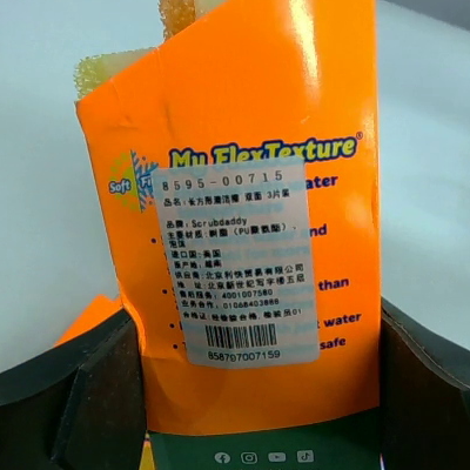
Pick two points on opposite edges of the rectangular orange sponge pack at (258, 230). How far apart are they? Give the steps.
Real span ~ 6.4 cm
Opposite edges: (108, 233), (377, 229)
Span in the image = sqrt((377 - 108)**2 + (233 - 229)**2) = 269 px
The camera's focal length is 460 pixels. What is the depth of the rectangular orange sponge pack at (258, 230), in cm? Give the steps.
Distance from the camera = focal length * real span / span in the image = 460 * 6.4 / 269 = 10.9 cm
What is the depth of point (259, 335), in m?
0.110
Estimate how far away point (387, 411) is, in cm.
11.6
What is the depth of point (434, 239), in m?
0.427
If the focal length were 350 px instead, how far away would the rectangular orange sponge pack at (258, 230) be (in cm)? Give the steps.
Distance from the camera = focal length * real span / span in the image = 350 * 6.4 / 269 = 8.3 cm
